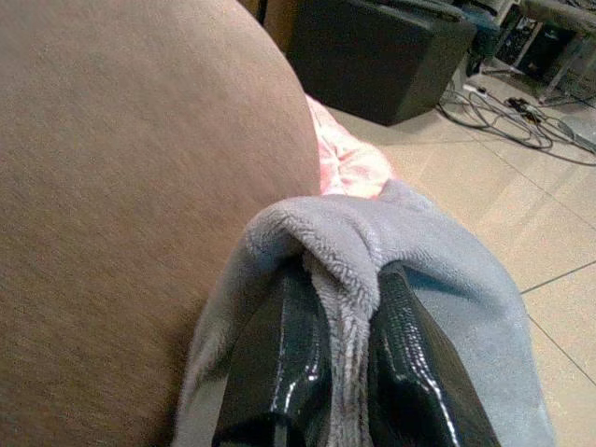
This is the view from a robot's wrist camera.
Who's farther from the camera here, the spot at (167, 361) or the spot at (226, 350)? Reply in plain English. I'd go with the spot at (167, 361).
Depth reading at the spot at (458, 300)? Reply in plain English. 0.111 meters or so.
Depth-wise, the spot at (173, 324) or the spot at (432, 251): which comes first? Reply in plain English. The spot at (432, 251) sits closer.
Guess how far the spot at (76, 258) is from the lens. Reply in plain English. About 0.112 meters from the camera.
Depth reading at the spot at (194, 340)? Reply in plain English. It's roughly 0.121 meters from the lens.
